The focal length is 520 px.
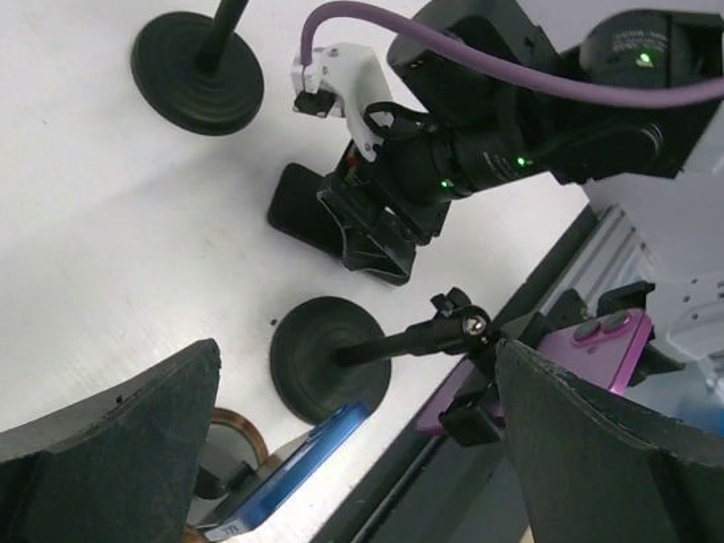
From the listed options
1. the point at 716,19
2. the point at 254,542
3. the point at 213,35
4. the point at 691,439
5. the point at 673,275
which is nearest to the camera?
the point at 691,439

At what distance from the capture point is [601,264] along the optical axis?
2.311 feet

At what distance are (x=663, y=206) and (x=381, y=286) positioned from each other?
1.588ft

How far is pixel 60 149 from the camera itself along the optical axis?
1.240 ft

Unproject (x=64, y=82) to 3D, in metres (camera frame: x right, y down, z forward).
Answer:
(-0.225, -0.142, 0.393)

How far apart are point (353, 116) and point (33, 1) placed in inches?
10.79

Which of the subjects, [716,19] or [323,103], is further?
[323,103]

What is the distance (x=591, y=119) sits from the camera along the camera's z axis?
0.267m

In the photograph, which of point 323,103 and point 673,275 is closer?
point 323,103

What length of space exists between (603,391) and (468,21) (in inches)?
8.32

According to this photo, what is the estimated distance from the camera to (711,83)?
242 millimetres

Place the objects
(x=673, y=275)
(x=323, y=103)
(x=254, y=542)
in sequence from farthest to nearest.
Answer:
(x=673, y=275) → (x=254, y=542) → (x=323, y=103)

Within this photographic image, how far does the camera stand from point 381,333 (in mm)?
464

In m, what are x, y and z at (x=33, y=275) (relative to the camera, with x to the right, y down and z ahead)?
(-0.221, 0.003, 0.346)

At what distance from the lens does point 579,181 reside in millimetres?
292

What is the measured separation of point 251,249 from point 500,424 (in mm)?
256

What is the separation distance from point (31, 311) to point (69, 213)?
7.4 centimetres

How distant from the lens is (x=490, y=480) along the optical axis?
1.622ft

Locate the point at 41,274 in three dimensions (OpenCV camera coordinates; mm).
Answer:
(-217, 2, 348)

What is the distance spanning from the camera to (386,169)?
35.4cm

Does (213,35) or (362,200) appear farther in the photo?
(213,35)

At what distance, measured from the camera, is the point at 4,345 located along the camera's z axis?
325mm

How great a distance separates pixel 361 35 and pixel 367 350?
37.3 centimetres
